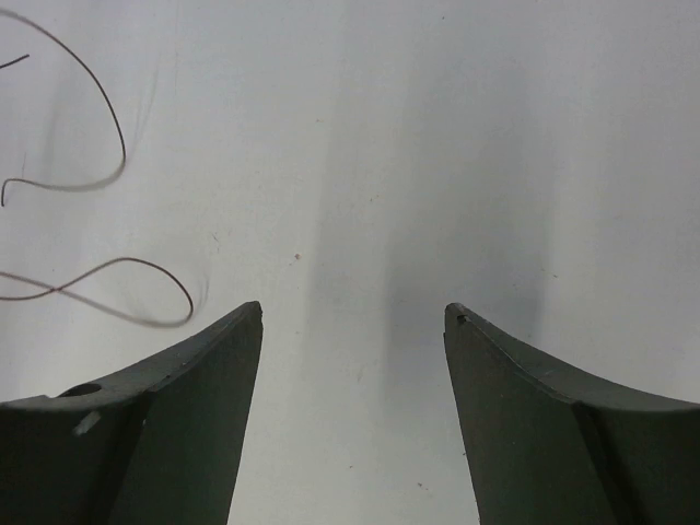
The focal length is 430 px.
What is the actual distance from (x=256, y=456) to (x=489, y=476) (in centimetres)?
19.5

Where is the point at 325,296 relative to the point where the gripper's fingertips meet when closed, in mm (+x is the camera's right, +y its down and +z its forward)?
(-13, 5, 101)

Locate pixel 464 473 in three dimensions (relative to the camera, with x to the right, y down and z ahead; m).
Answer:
(0.056, 0.105, 0.205)

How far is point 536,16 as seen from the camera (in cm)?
21.7

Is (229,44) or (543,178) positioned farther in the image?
(229,44)

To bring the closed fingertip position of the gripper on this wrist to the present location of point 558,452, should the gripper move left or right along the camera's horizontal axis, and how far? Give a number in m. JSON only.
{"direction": "right", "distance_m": 0.034}

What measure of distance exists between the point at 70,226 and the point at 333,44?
0.274m

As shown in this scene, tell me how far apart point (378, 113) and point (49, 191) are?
32.5 centimetres

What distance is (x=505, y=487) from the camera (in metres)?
0.089

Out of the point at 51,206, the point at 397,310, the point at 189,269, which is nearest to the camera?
the point at 397,310

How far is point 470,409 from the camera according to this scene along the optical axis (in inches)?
4.56

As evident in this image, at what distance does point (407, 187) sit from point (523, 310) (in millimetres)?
89

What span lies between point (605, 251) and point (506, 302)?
0.049m

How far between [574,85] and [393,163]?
0.319 feet

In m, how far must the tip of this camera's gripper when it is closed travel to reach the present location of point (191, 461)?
0.074

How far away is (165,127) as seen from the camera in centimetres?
33.0

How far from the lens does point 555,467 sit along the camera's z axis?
66 millimetres

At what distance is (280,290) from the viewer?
0.870 ft

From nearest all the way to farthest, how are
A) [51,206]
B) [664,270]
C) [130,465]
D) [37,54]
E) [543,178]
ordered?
1. [130,465]
2. [664,270]
3. [543,178]
4. [51,206]
5. [37,54]

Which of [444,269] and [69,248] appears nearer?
[444,269]

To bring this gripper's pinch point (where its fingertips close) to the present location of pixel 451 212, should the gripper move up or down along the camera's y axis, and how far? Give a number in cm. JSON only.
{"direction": "up", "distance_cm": 4.1}

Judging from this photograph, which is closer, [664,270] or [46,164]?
[664,270]

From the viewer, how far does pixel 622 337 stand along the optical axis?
18.4 centimetres

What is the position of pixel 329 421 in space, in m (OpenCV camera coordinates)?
(-0.011, 0.092, 0.240)

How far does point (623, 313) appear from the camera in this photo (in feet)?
0.605

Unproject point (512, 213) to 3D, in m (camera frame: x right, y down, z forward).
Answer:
(0.081, -0.022, 0.210)

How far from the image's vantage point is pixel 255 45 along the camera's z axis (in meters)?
0.300
